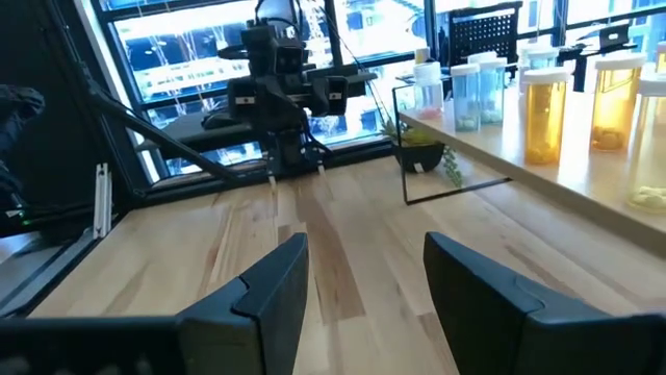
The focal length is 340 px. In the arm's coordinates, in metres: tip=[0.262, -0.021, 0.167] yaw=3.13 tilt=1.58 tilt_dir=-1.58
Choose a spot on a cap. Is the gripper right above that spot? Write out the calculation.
Cap: at (630, 60)
Where the gripper would land: below the picture
Error right in the picture ≈ 0.176 m
Error up in the picture ≈ 0.126 m
Picture right, in the arm's axes = (cos(yaw), sin(yaw)) = (cos(3.13), sin(3.13)) = (-1.000, 0.012)
Picture up, in the arm's axes = (-sin(yaw), cos(yaw)) = (-0.012, -1.000)
Move = error right × picture right + error up × picture up = 0.176 × (-1.000, 0.012) + 0.126 × (-0.012, -1.000) = (-0.178, -0.124) m
Goal = tip + move = (0.262, -0.021) + (-0.178, -0.124) = (0.084, -0.145) m
Length of the move = √((-0.178)² + (-0.124)²) = 0.217 m
Lined up (within 0.02 m)? 0.217 ≥ 0.02, so no
